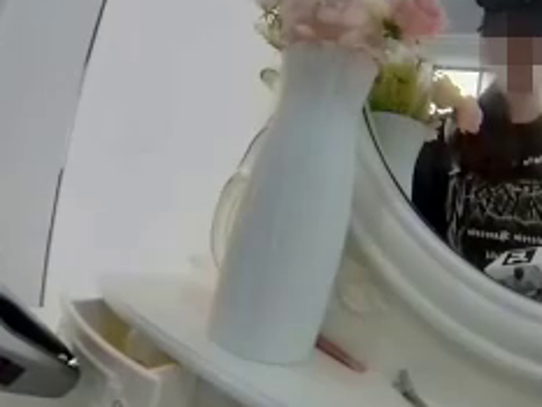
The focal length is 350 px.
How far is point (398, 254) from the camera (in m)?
0.254
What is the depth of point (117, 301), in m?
0.307
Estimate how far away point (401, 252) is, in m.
0.253
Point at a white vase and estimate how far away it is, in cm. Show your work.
Position in the image: (284, 250)
Edges: (248, 190), (347, 218)
Size in the image = sqrt((347 - 248)**2 + (218 - 190)**2) = 103 px
Actual size ~ 7.4 cm
Depth = focal length * actual size / size in the image = 350 * 7.4 / 103 = 25.1 cm
